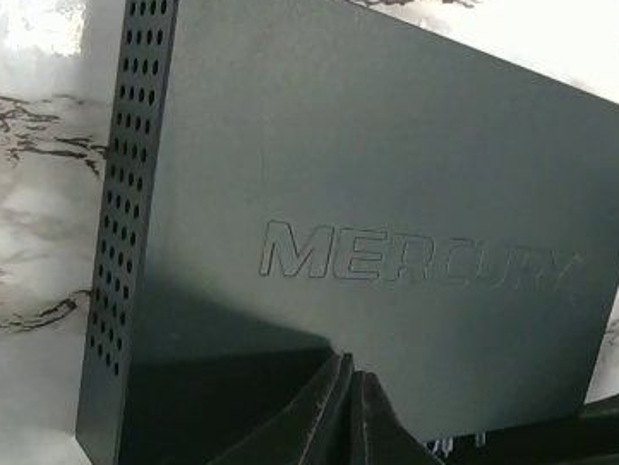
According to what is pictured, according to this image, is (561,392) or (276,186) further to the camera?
(561,392)

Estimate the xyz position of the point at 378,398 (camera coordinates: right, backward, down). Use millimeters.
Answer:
(12, -117, 30)

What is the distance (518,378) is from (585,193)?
0.187 ft

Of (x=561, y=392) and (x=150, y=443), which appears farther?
(x=561, y=392)

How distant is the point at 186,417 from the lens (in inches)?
5.17

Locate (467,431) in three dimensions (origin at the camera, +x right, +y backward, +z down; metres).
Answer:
(0.045, -0.183, 0.056)

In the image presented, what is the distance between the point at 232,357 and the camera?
134 millimetres

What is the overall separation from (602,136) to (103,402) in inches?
5.82

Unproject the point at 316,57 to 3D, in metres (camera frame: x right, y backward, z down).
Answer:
(0.002, -0.130, -0.033)

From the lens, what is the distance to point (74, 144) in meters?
0.135

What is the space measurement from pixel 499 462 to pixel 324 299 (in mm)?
104

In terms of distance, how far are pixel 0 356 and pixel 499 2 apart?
0.152 meters

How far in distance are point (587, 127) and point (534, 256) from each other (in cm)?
3.8

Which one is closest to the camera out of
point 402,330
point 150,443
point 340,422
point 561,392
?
point 340,422

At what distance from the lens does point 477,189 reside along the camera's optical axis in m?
0.162

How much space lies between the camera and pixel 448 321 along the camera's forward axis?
0.167 m

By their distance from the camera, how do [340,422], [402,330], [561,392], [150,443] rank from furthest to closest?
1. [561,392]
2. [402,330]
3. [150,443]
4. [340,422]

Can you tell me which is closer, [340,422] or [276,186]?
[340,422]

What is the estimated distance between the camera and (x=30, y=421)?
141 mm

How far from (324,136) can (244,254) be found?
0.092 feet

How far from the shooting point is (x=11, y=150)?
0.424 ft

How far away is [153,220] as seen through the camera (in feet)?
0.392

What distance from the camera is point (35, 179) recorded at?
0.434 feet
